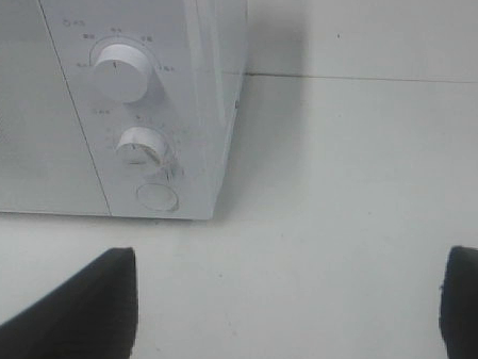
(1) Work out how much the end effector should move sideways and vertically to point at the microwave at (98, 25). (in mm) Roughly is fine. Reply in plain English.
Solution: Correction is 120 millimeters left and 23 millimeters up.
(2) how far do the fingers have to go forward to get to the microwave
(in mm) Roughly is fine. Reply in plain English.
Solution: 254 millimeters in the pointing direction.
